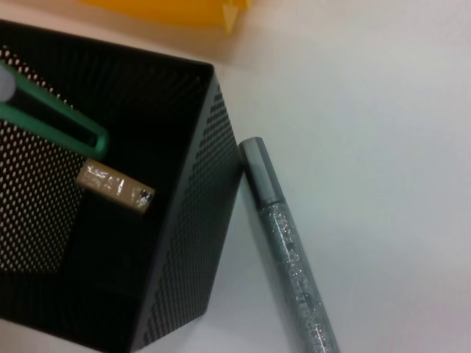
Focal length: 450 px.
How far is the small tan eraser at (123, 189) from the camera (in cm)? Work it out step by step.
Real size ≈ 3.1 cm
Endpoints: (81, 170), (149, 202)
Size in pixels = √((149 − 81)² + (202 − 170)²) = 75 px
Distance = focal length × real size / size in pixels = 450 × 3.1 / 75 = 18.6 cm
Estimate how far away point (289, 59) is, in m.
0.224
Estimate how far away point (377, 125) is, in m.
0.211
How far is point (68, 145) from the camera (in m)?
0.181
